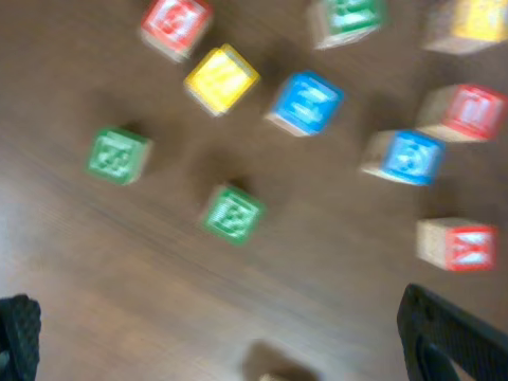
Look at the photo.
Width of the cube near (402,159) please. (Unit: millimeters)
34 millimeters
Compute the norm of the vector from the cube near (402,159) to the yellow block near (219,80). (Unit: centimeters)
13.2 centimeters
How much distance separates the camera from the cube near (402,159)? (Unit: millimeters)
227 millimeters
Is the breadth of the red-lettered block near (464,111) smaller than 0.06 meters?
Yes
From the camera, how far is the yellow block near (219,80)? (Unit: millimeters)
219 millimeters
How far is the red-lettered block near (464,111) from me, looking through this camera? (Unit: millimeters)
223 millimeters
